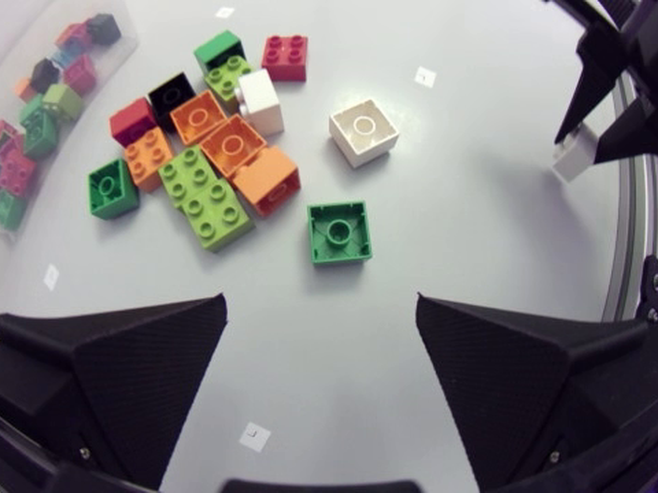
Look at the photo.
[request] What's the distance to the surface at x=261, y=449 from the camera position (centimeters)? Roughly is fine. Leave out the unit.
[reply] 16
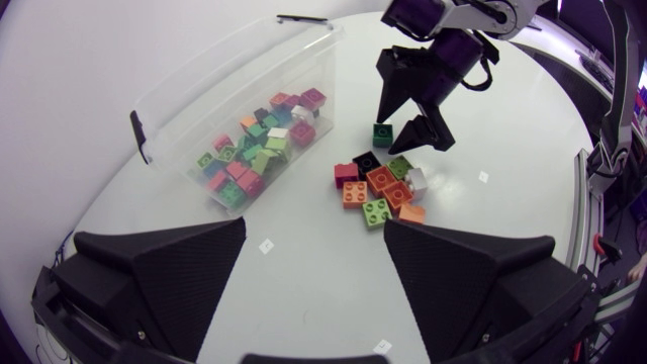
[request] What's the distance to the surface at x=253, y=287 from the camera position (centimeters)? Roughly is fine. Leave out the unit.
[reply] 26
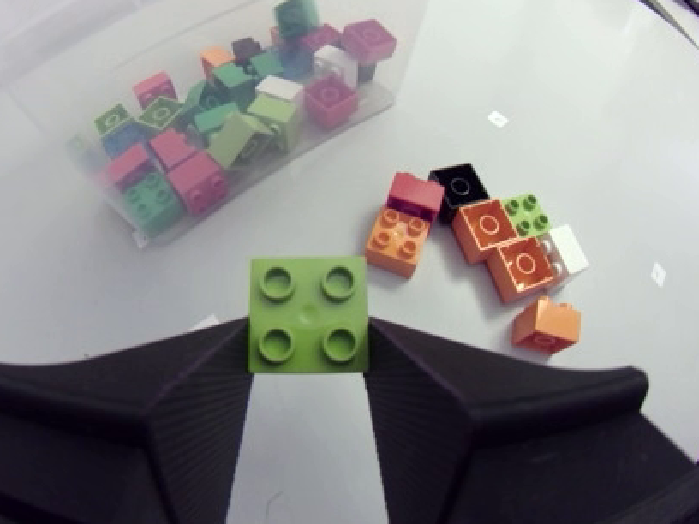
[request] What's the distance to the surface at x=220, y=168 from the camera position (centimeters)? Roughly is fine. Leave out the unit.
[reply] 22
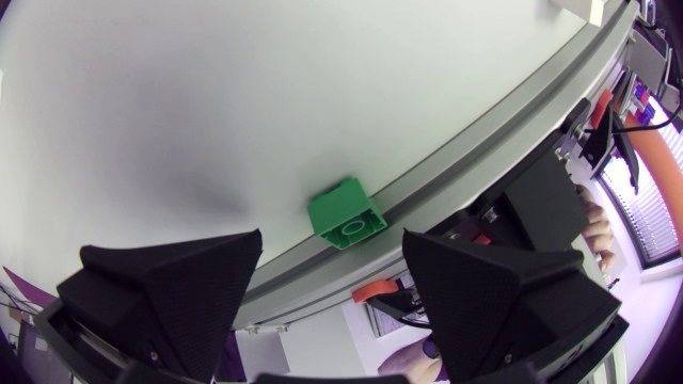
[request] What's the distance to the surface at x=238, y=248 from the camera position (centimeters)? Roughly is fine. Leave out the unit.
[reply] 8
